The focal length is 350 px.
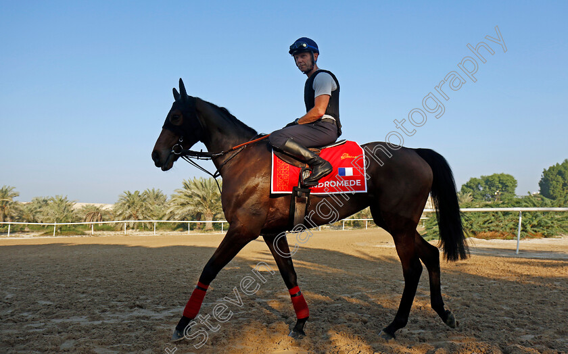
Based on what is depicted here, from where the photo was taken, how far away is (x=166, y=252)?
43.4ft

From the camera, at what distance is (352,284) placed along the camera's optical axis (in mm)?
6723

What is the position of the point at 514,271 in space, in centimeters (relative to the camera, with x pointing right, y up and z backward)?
(517, -212, -793)

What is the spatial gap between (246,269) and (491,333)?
5.84 m

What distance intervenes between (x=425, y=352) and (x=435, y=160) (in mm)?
2291

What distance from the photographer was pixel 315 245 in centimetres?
1631

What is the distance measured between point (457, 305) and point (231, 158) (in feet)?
12.3

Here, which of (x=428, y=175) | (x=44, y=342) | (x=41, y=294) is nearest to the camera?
(x=44, y=342)

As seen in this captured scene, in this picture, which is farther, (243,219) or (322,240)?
(322,240)

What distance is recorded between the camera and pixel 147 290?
6098 mm

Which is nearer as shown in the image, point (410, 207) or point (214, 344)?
point (214, 344)

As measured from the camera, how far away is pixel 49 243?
17062 mm

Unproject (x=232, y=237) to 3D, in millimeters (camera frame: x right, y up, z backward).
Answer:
(-525, -622, -3631)

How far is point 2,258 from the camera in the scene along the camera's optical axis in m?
10.8

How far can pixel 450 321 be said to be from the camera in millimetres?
3904

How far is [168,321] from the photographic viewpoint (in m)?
4.23

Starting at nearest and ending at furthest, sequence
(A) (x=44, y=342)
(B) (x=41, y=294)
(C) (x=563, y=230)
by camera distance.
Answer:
(A) (x=44, y=342) → (B) (x=41, y=294) → (C) (x=563, y=230)

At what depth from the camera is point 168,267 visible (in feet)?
29.6

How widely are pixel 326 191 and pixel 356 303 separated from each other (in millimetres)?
2137

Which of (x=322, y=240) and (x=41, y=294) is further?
(x=322, y=240)

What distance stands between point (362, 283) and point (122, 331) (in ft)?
14.6

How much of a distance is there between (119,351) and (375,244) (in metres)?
14.4

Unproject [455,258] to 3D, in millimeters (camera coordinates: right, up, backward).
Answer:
(2157, -1025, -4445)
